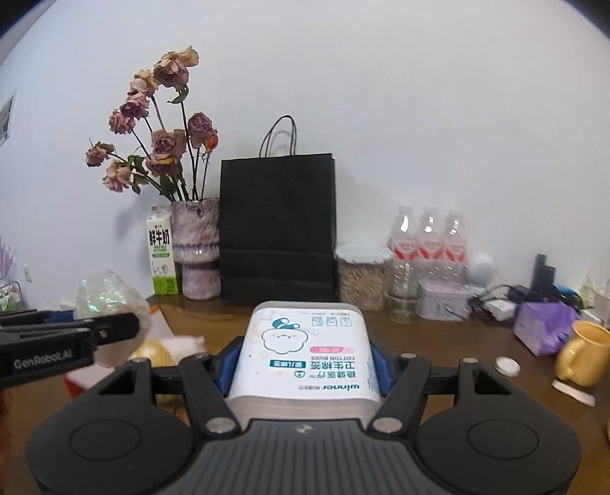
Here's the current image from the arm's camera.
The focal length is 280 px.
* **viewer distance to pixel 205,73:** 615 millimeters
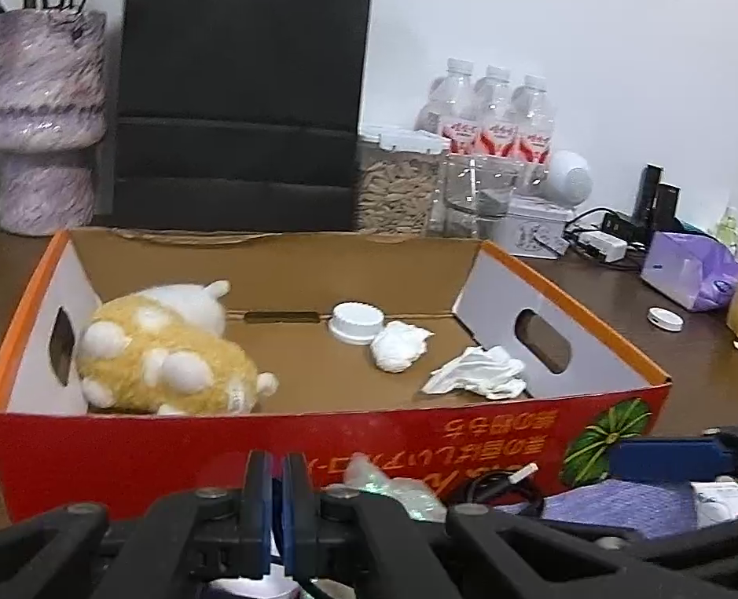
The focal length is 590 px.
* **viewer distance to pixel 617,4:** 785 millimeters
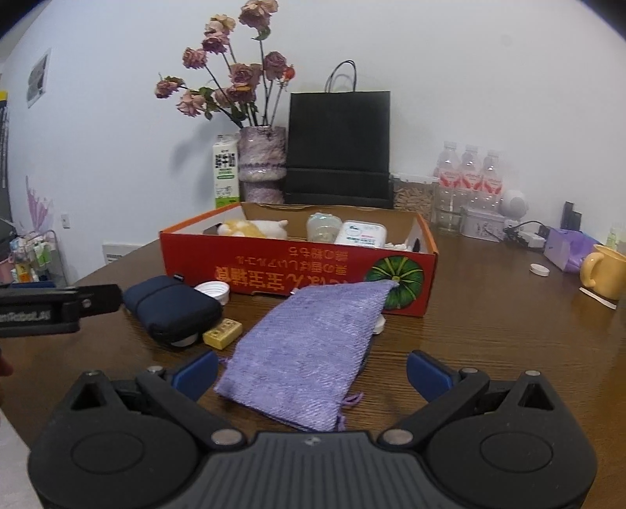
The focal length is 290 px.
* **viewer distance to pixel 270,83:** 598 millimeters
